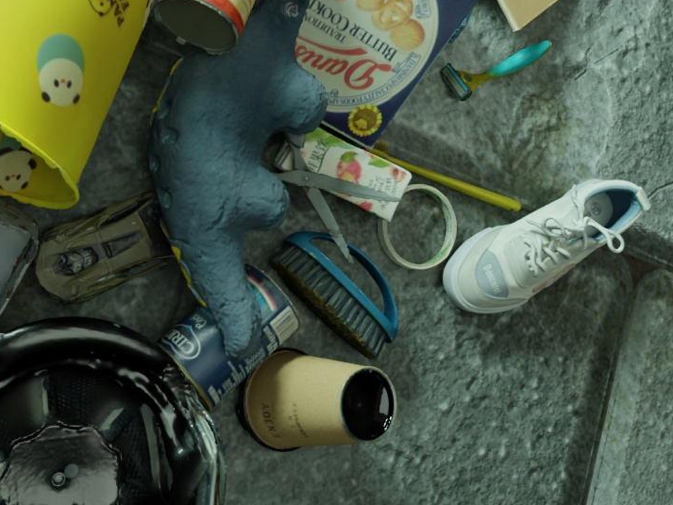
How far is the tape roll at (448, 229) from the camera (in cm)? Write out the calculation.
Edges: (417, 183), (417, 270)
Actual size parallel to the image plane ≈ 8.7 cm
Apparent size = 270 - 183 = 87 px
Focal length ≈ 870 px
Distance from the camera = focal length * actual size / apparent size = 870 * 8.7 / 87 = 87.0 cm
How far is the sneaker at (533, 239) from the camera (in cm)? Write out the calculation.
Edges: (447, 294), (646, 195)
Actual size parallel to the image plane ≈ 22.8 cm
Apparent size = sqrt((646 - 447)^2 + (294 - 195)^2) = 222 px
Distance from the camera = focal length * actual size / apparent size = 870 * 22.8 / 222 = 89.4 cm
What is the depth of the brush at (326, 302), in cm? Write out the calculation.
Edges: (290, 234), (394, 338)
Actual size parallel to the image plane ≈ 13.8 cm
Apparent size = sqrt((394 - 290)^2 + (338 - 234)^2) = 147 px
Distance from the camera = focal length * actual size / apparent size = 870 * 13.8 / 147 = 81.7 cm
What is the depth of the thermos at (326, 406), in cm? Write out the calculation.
Edges: (238, 399), (396, 399)
Actual size parallel to the image plane ≈ 13.6 cm
Apparent size = 396 - 238 = 158 px
Distance from the camera = focal length * actual size / apparent size = 870 * 13.6 / 158 = 74.9 cm
